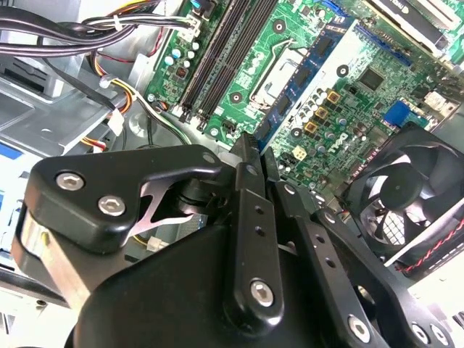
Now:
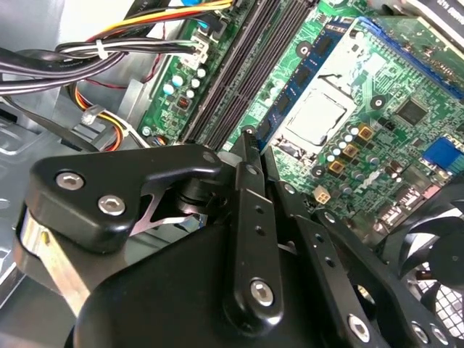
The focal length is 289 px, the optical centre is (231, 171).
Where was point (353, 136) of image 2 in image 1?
[323, 100]
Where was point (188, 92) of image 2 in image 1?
[185, 62]
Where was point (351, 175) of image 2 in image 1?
[325, 136]
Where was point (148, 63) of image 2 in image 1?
[152, 40]
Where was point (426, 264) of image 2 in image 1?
[380, 198]
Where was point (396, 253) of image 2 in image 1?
[358, 195]
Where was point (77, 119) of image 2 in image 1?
[95, 83]
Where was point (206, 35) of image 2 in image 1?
[199, 14]
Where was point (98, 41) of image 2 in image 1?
[115, 16]
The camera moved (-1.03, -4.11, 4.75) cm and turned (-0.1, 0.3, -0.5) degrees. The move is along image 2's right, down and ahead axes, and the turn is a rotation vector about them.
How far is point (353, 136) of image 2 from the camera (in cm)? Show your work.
Match in image 1: (323, 100)
Lens distortion: small
Without the rotation = (323, 100) rotated by (0.1, -0.3, 0.5) degrees = (322, 100)
Disparity in y = 100 − 136 = -36 px
Pixels from centre = 100 − 171 = -71 px
Depth = (focal length × move down − pixels from centre × move ahead) / disparity = (289 × (-4.11) − (-71) × 4.75) / (-36) = (-1187.79 − (-337.25)) / (-36) = -850.54 / (-36) = 23.6 cm
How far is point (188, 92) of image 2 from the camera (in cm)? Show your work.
Match in image 1: (185, 62)
Lens distortion: small
Without the rotation = (185, 62) rotated by (0.1, -0.3, 0.5) degrees = (184, 61)
Disparity in y = 61 − 92 = -31 px
Pixels from centre = 61 − 171 = -110 px
Depth = (focal length × move down − pixels from centre × move ahead) / disparity = (289 × (-4.11) − (-110) × 4.75) / (-31) = (-1187.79 − (-522.5)) / (-31) = -665.29 / (-31) = 21.5 cm
